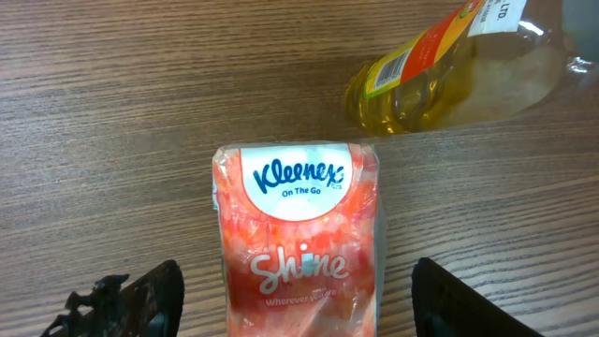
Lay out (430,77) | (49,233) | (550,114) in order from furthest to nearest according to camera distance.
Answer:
(550,114)
(49,233)
(430,77)

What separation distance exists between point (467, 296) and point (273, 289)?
0.185ft

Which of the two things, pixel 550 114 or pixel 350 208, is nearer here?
pixel 350 208

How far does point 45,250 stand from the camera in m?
0.187

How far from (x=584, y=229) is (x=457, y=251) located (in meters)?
0.124

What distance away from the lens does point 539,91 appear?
0.337 feet

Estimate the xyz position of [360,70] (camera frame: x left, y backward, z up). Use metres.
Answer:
(-0.043, -0.219, 0.071)

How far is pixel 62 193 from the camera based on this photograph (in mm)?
187

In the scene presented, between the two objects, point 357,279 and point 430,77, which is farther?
point 430,77

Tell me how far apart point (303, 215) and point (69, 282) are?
0.599 ft

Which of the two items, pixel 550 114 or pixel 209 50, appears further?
pixel 550 114

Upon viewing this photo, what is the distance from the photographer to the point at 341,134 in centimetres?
21.8

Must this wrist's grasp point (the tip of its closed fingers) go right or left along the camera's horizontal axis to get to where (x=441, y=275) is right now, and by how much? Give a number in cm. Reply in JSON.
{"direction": "right", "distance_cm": 3.7}

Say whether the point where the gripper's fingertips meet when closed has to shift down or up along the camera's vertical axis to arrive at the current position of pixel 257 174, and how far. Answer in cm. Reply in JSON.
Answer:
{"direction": "up", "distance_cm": 3.2}

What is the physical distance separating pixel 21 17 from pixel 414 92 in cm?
23.0

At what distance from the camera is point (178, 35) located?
197 mm

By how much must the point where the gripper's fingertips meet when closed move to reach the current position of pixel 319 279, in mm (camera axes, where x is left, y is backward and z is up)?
(-7, -4, -2)

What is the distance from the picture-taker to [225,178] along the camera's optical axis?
3.75 inches

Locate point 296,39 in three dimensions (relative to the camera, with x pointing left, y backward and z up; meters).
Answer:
(0.003, -0.210, 0.089)

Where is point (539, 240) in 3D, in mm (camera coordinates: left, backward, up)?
(-201, -253, -60)

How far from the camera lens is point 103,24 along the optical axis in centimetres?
18.9

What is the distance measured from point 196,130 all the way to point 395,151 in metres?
0.142

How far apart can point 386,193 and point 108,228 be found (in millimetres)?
191

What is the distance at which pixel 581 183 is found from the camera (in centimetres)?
25.9

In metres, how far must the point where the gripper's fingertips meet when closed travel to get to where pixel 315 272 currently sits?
0.007

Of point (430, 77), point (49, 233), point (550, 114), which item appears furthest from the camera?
point (550, 114)

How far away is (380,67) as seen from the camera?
0.177 meters
